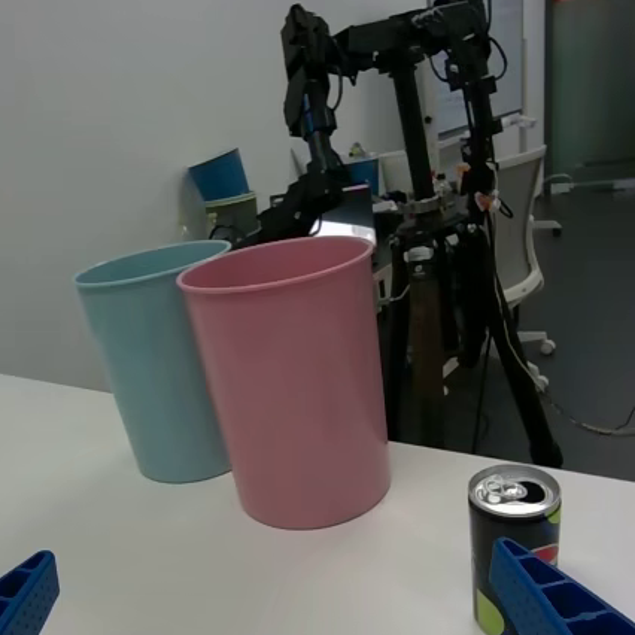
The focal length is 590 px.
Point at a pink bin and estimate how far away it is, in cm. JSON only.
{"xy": [291, 357], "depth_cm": 43.7}
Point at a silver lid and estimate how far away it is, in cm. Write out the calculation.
Location: (500, 489)
Edge pixels: (468, 491), (559, 491)
Size in the image = 559 - 468 = 91 px
Actual size ≈ 5.1 cm
Depth = focal length · actual size / size in the image = 590 · 5.1 / 91 = 33.1 cm
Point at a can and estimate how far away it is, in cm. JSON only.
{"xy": [526, 506], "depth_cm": 33.2}
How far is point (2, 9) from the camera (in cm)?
153.1
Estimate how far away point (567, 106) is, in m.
5.938
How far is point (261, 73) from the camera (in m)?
2.405
